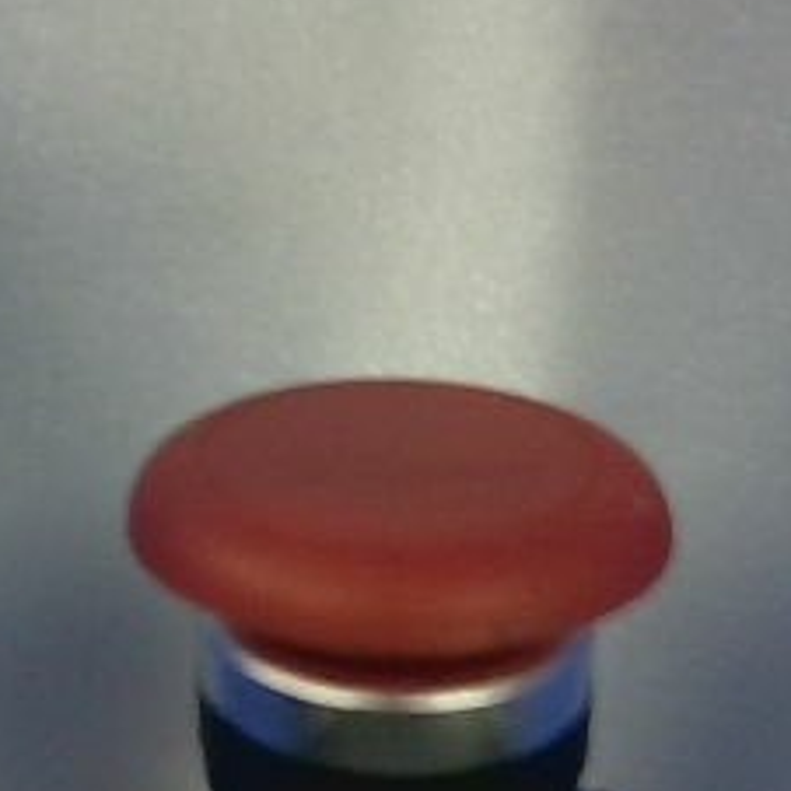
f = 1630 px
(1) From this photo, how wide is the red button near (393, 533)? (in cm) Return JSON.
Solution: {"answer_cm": 4.6}
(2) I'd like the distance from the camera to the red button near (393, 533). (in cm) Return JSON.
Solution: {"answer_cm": 13.0}
